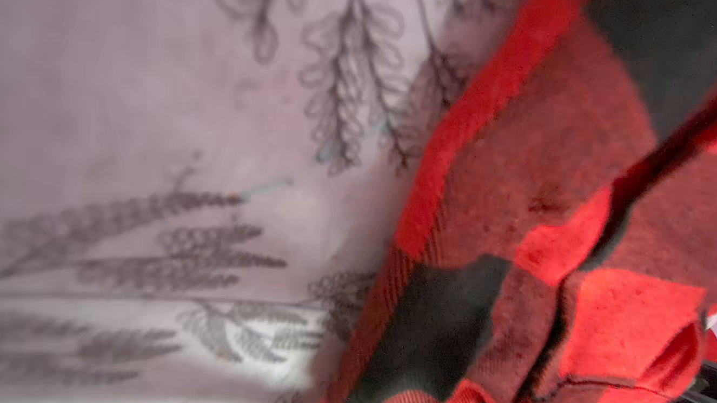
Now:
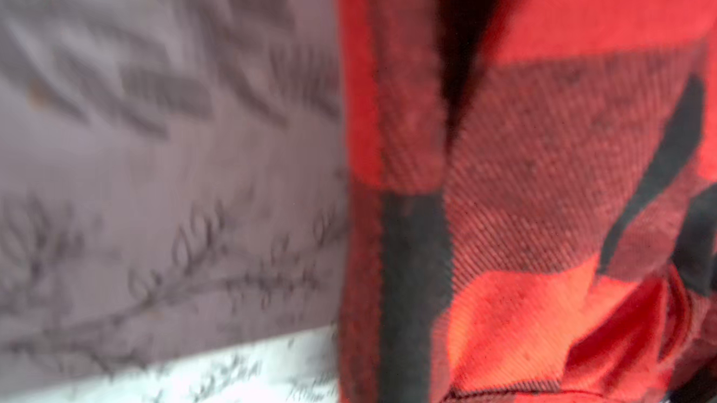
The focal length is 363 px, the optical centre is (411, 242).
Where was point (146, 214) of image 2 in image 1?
[252, 401]
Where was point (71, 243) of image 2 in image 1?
out of view
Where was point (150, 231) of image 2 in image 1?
out of view
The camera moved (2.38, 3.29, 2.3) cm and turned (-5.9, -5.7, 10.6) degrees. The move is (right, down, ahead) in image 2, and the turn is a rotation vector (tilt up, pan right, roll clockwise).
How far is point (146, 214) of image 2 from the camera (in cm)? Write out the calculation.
Match in image 1: (252, 401)
Lens distortion: small, but non-square pixels can throw off triangulation
Depth ≈ 6.0 cm
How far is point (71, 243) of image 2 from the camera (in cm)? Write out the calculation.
Match in image 1: out of view, so can't triangulate
Depth ≈ 5.7 cm
